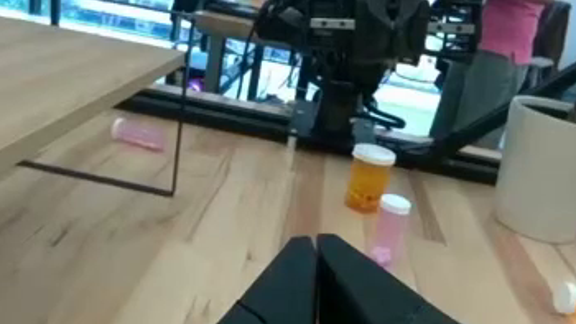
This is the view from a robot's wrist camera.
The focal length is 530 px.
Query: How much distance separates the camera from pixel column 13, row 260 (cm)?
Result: 38.6cm
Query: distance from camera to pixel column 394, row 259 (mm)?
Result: 505mm
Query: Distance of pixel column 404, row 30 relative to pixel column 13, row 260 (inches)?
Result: 16.5in
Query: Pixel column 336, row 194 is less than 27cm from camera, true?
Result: no
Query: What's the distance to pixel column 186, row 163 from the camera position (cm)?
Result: 62.5cm
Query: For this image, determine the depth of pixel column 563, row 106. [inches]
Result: 25.7in
